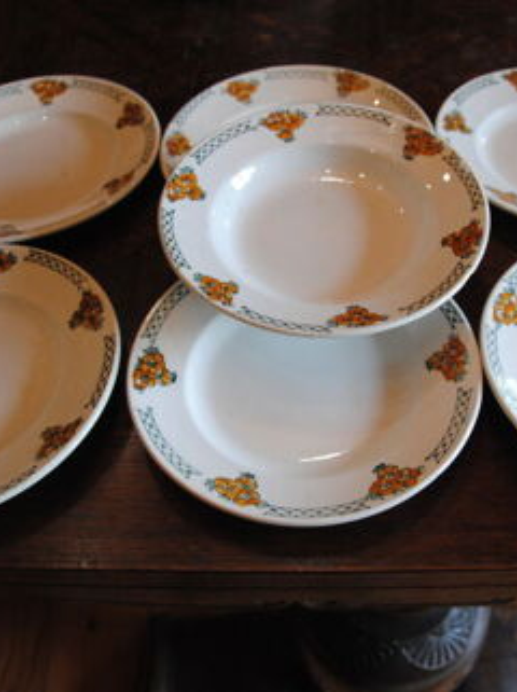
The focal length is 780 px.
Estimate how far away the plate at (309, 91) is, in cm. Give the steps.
Edge pixels: (158, 158), (423, 109)
Physical size ≈ 23.6 cm
Size in the image = √((423 - 158)² + (158 - 109)²) = 269 px
Distance from the camera = focal length × physical size / size in the image = 780 × 23.6 / 269 = 68.4 cm
